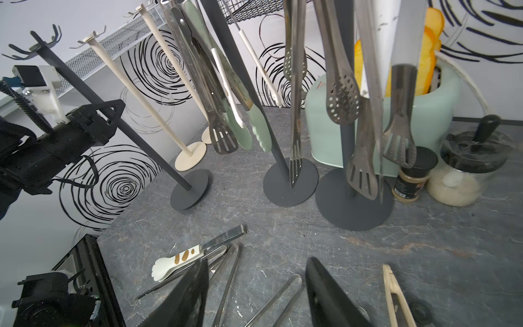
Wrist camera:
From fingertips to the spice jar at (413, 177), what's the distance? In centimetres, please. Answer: Estimated at 30.5 cm.
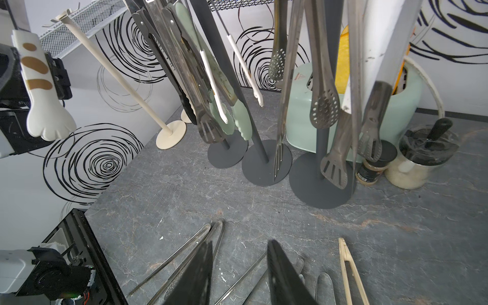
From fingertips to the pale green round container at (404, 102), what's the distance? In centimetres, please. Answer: Estimated at 32.6 cm.
